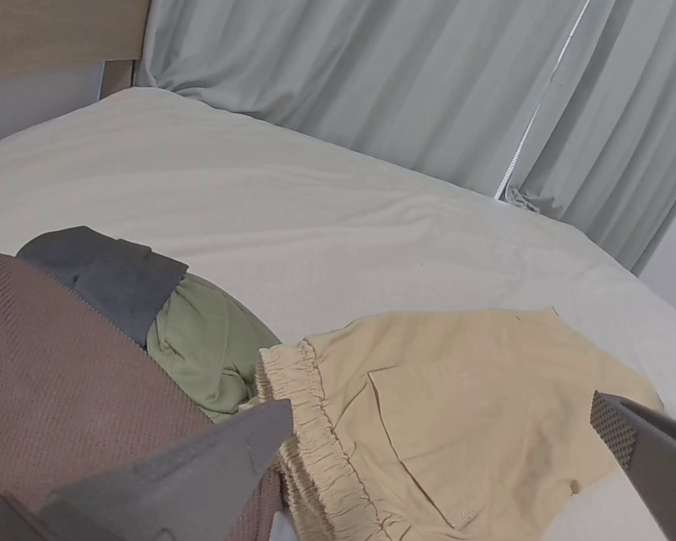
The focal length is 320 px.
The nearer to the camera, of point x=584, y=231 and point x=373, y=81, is point x=373, y=81.
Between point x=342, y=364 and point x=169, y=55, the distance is 1124mm.
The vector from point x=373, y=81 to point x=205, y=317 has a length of 1008mm.
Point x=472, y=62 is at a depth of 920mm.
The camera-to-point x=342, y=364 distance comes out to 209mm.
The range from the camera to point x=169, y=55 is 872mm.
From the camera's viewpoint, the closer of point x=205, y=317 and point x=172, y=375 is point x=172, y=375.
